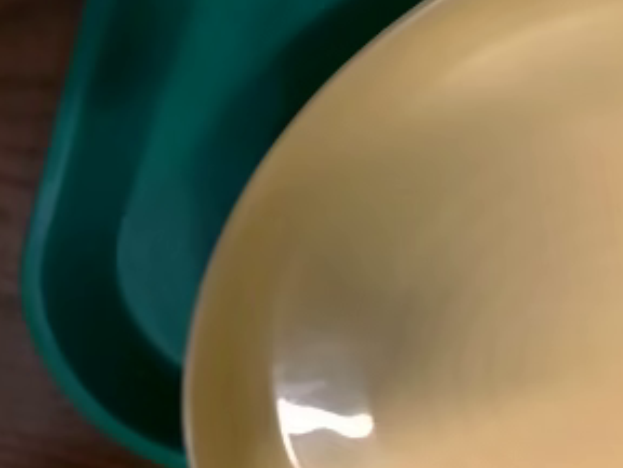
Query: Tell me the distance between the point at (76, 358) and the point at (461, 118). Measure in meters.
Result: Measured in 3D, the distance from the point at (76, 358) to the point at (461, 118) is 0.093 m.
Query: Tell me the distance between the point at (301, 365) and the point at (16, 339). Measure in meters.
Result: Measured in 3D, the distance from the point at (301, 365) to the point at (16, 339) is 0.066 m.
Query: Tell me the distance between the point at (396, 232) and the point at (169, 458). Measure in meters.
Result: Measured in 3D, the distance from the point at (396, 232) to the point at (169, 458) is 0.074 m.
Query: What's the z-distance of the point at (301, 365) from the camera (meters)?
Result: In this image, the depth of the point at (301, 365) is roughly 0.155 m.
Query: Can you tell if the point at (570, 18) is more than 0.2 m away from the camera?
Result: no
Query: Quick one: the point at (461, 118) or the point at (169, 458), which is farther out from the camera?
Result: Of the two, the point at (169, 458) and the point at (461, 118), the farther is the point at (169, 458).
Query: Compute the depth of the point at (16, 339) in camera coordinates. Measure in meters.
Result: The depth of the point at (16, 339) is 0.167 m.
